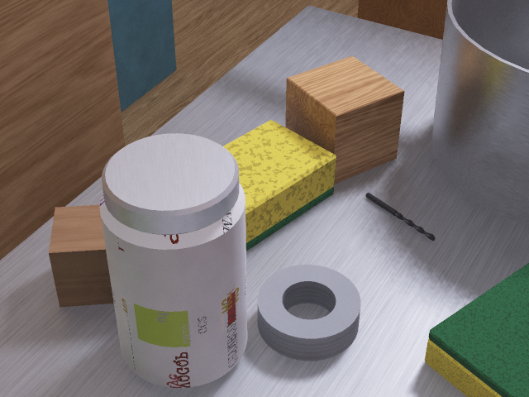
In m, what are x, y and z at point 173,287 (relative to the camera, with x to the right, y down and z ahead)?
(-0.045, 0.044, 0.430)

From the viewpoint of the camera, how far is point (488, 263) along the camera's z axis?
56.6 centimetres

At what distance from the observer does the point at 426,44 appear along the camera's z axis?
0.80m

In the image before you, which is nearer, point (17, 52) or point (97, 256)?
point (97, 256)

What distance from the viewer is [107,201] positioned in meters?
0.42

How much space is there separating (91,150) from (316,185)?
546 millimetres

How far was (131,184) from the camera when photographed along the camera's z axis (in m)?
0.42

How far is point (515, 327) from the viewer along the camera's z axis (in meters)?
0.49

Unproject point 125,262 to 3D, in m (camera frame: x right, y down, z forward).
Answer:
(-0.069, 0.032, 0.430)

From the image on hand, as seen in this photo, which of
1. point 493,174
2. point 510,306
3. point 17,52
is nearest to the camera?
point 510,306

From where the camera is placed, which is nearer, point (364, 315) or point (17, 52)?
point (364, 315)

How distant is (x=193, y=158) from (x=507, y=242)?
0.25m

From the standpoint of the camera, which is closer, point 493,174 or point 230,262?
point 230,262

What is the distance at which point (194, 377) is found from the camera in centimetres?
47.4

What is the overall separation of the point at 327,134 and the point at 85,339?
8.70 inches

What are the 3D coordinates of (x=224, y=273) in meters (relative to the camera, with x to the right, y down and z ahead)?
(-0.020, 0.038, 0.439)

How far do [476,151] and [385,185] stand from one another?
7.2 cm

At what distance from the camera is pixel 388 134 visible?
635 mm

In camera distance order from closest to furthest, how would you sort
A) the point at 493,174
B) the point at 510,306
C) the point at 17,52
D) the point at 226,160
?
the point at 226,160, the point at 510,306, the point at 493,174, the point at 17,52

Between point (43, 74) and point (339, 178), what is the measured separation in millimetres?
460

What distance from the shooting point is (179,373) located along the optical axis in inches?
18.52

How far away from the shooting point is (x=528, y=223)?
23.47 inches

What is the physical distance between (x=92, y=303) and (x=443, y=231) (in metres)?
0.24
